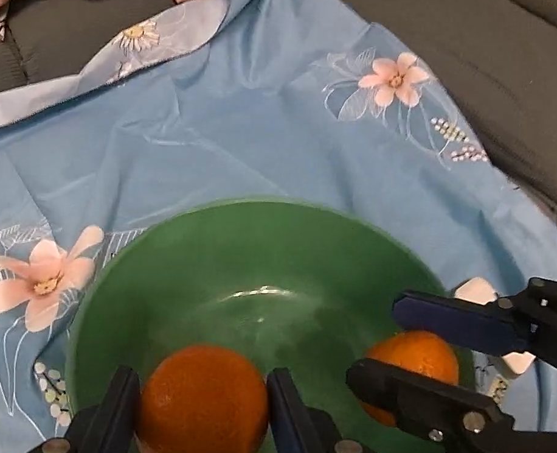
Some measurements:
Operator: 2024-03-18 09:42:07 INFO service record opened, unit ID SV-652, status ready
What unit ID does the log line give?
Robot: SV-652
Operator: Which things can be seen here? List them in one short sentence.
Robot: There is a green bowl, two round orange objects, a blue flowered cloth and some dark gripper fingers.
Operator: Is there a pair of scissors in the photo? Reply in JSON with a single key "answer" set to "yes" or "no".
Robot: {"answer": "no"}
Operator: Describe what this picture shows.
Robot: Dark gripper fingers hold round orange objects at a green bowl that sits on a blue cloth with a flower pattern.
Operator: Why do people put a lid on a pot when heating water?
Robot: A lid keeps the heat in, so the water boils sooner.
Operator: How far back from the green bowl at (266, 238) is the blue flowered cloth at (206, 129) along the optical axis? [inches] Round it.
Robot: 8in
